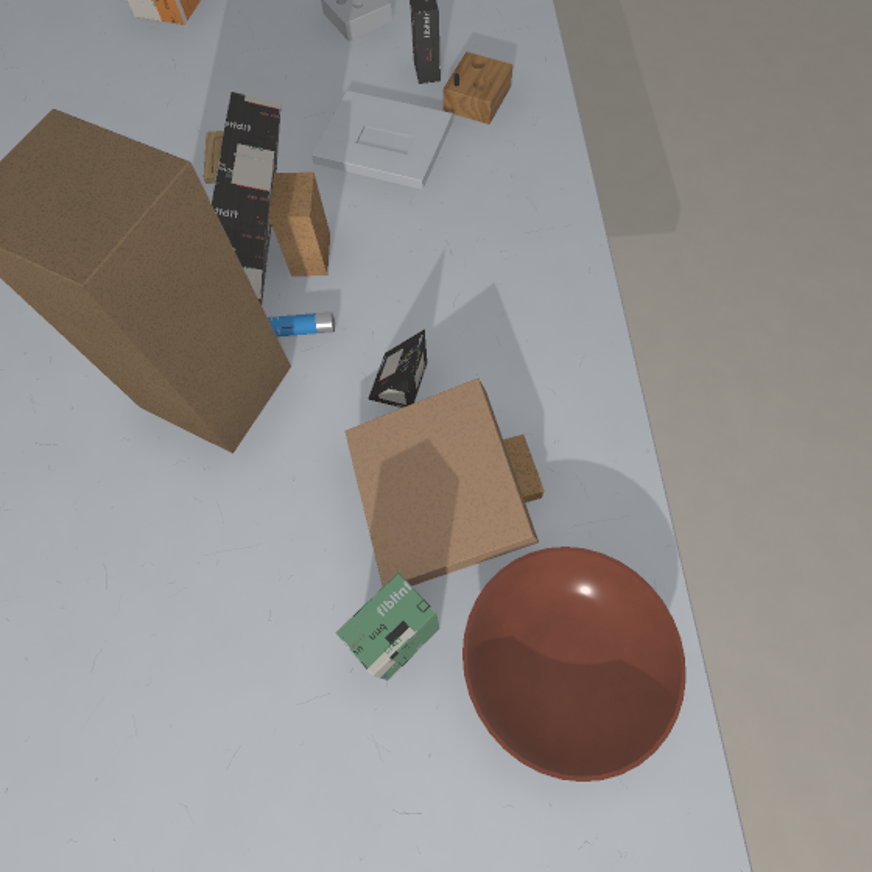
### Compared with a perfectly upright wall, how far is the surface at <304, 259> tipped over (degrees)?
0

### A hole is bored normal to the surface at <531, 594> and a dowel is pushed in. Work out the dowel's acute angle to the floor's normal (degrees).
37

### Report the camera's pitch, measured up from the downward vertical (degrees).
23

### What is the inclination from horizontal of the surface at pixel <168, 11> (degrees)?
90

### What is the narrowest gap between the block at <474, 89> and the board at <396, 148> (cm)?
1.2

